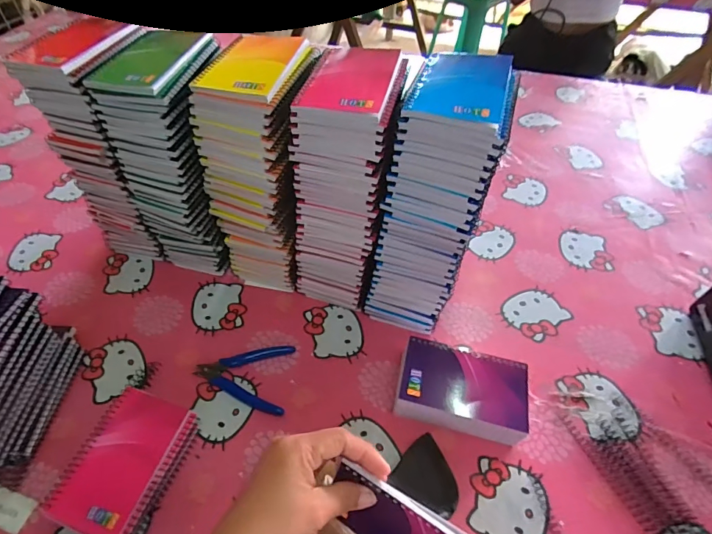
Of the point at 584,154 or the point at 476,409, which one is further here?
the point at 584,154

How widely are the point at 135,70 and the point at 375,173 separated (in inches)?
10.34

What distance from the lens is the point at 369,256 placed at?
491mm

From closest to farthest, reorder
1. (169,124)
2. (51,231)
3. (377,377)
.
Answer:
(169,124), (377,377), (51,231)

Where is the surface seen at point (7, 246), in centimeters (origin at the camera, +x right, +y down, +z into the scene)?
(-54.8, -3.2, 61.7)

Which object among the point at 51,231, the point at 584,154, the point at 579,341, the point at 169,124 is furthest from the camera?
the point at 584,154

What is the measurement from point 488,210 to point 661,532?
461 mm

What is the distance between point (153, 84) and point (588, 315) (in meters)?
0.59

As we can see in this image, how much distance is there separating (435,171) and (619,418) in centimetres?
35.0

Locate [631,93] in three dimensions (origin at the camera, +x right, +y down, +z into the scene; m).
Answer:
(0.617, -0.391, 1.008)

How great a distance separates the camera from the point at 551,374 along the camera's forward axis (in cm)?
53.3

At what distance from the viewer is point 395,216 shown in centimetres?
45.0

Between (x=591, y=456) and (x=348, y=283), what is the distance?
321 mm

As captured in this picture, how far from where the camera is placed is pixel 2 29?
1160mm

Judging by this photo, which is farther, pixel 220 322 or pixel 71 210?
pixel 71 210

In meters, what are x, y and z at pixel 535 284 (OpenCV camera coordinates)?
(0.253, 0.025, 0.625)

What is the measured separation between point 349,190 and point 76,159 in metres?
0.35

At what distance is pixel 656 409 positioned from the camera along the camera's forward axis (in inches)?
20.06

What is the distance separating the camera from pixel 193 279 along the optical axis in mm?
593

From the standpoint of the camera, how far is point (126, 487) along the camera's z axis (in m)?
0.39

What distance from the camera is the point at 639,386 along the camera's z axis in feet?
1.74

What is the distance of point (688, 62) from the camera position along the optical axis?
198.1 cm
